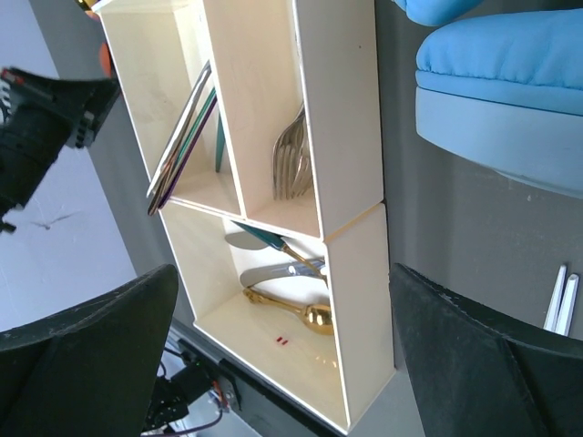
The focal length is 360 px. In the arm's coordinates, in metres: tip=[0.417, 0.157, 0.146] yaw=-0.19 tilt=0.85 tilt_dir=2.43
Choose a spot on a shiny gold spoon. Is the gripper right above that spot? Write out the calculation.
Shiny gold spoon: pixel (316, 316)
Where the gripper would land: (425, 185)
Offset right in the image ≈ -0.076 m
Offset up in the image ≈ -0.156 m
Image right, in the arm's axes = (cos(yaw), sin(yaw)) = (cos(-0.19), sin(-0.19)) = (0.982, -0.189)
Image up, in the arm's axes = (-sin(yaw), cos(yaw)) = (0.189, 0.982)
Move = offset right * image right + offset up * image up = -0.076 * (0.982, -0.189) + (-0.156) * (0.189, 0.982) = (-0.104, -0.139) m
Goal = tip + move = (0.417, 0.157) + (-0.104, -0.139) = (0.313, 0.018) m
Length of the move = sqrt((-0.104)^2 + (-0.139)^2) = 0.174 m
Lined up (within 0.02 m)? 0.174 >= 0.02, so no
